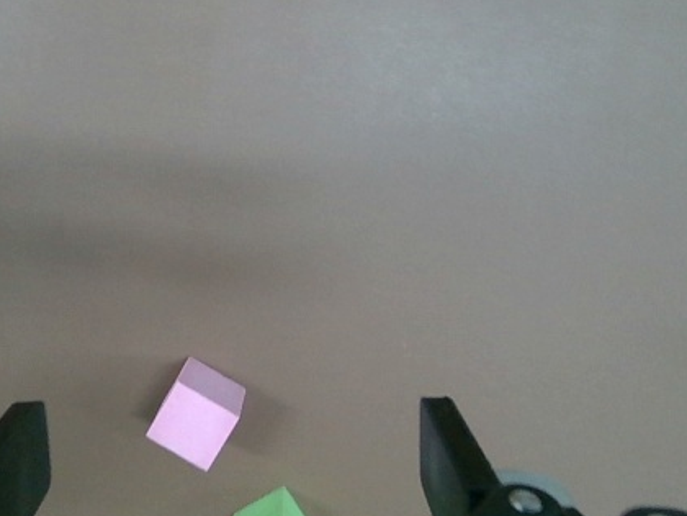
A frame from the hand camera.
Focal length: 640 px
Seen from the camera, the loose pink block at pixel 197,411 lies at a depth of 21.6 inches.
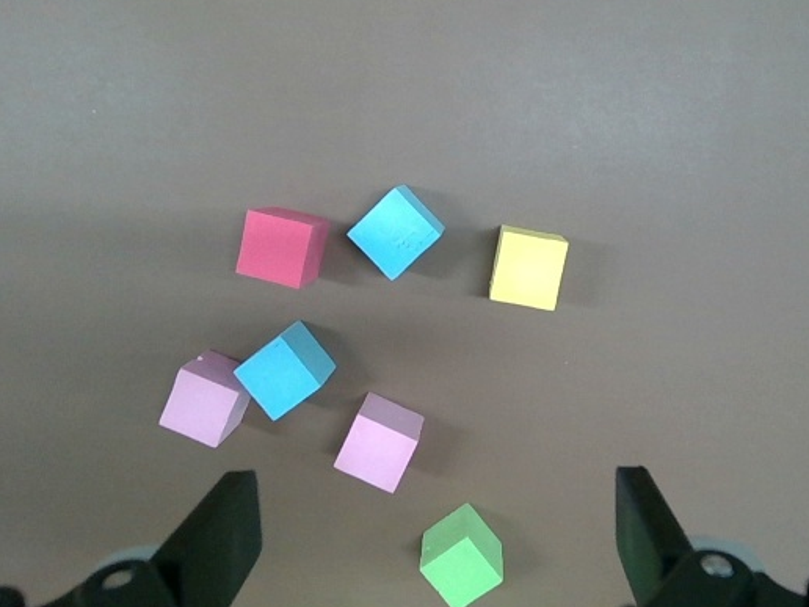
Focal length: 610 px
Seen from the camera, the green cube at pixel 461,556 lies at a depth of 23.2 inches.
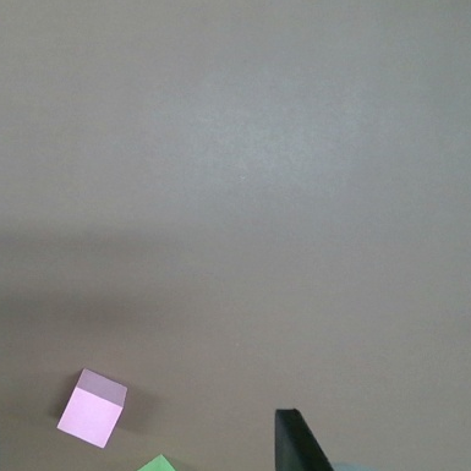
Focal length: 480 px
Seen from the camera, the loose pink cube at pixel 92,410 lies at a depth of 22.5 inches.
